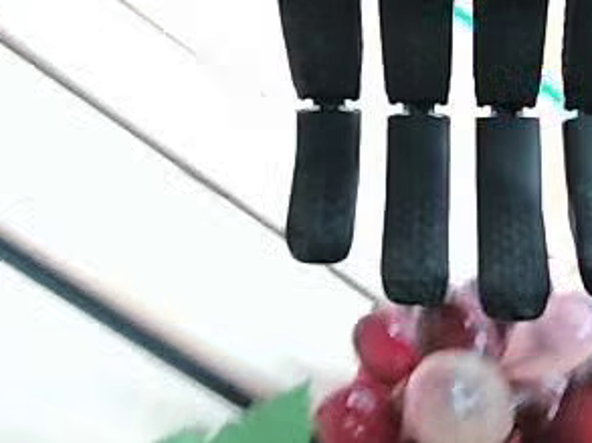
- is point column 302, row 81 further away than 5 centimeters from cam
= Yep.
